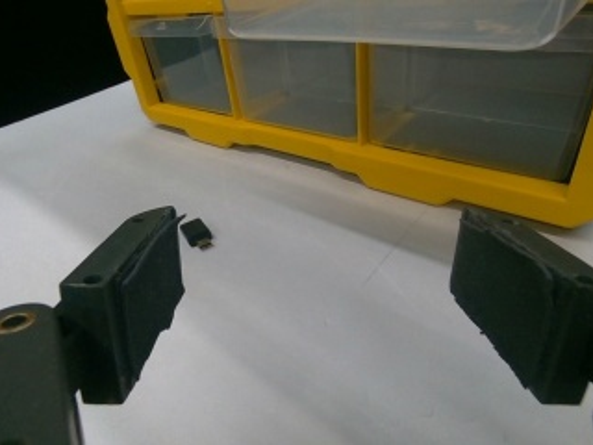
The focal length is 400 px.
Prompt: Taking depth into account, what's the distance between pixel column 482, row 392 and pixel column 158, row 397?
a: 0.03 m b: 0.13 m c: 0.08 m d: 0.05 m
Response: b

Prompt: Work out which of pixel column 341, row 156 and pixel column 328, row 292 is closer to the camera.
a: pixel column 328, row 292 b: pixel column 341, row 156
Response: a

Prompt: Is the camera more than 0.3 m away from pixel column 158, row 397?
a: No b: Yes
Response: a

Prompt: So how far away from us is pixel column 295, row 297 in this picture?
a: 0.34 m b: 0.20 m
Response: b

Prompt: need distance pixel column 328, row 292 to pixel column 575, row 62
a: 0.10 m b: 0.15 m
Response: b

